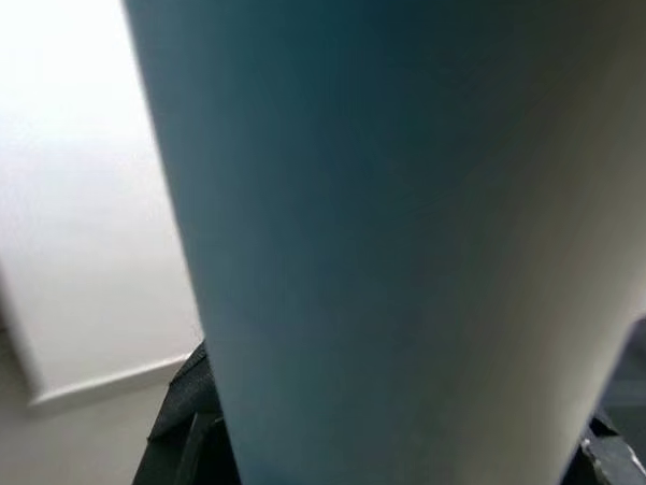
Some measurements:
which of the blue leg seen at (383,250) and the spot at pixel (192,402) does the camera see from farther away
The spot at pixel (192,402).
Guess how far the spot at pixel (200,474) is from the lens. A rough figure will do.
6 centimeters.
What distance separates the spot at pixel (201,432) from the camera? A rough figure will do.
6 centimeters.
